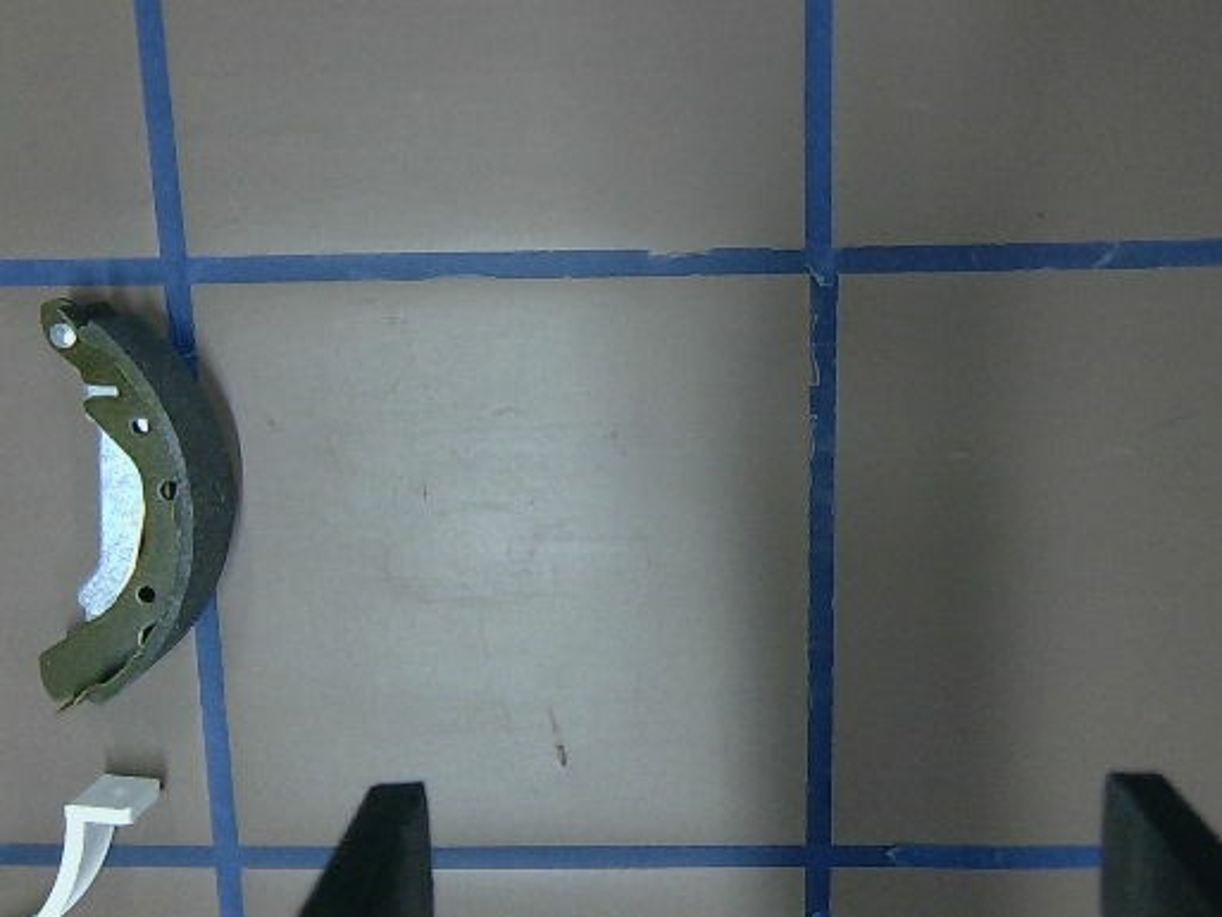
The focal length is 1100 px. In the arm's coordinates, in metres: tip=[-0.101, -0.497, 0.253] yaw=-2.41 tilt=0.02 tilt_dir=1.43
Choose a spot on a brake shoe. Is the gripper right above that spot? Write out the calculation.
Brake shoe: at (184, 508)
Where the gripper would land: (722, 468)
Error right in the picture: about -0.194 m
Error up in the picture: about -0.006 m
Picture right, in the arm's axes = (cos(yaw), sin(yaw)) = (cos(-2.41), sin(-2.41)) = (-0.744, -0.668)
Picture up, in the arm's axes = (-sin(yaw), cos(yaw)) = (0.668, -0.744)
Move = error right * picture right + error up * picture up = -0.194 * (-0.744, -0.668) + (-0.006) * (0.668, -0.744) = (0.140, 0.134) m
Goal = tip + move = (-0.101, -0.497) + (0.140, 0.134) = (0.039, -0.363) m
Length of the move = sqrt(0.140^2 + 0.134^2) = 0.194 m
Lined up (within 0.02 m)? 0.194 >= 0.02, so no
